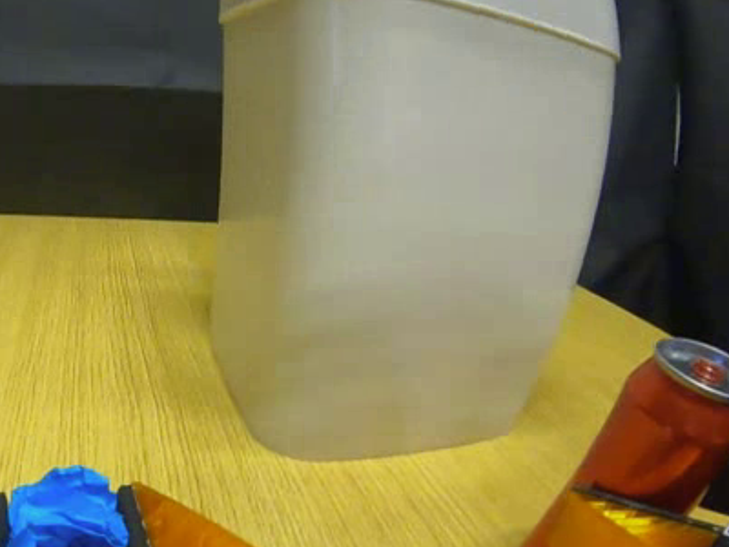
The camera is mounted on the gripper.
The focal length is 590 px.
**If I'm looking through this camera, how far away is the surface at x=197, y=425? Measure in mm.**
279

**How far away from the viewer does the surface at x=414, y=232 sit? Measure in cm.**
24.1

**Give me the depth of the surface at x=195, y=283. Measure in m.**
0.480

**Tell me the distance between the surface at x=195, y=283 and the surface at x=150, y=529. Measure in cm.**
38.4

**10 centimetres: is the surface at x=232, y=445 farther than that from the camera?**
yes

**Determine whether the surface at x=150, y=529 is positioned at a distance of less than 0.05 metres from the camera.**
no

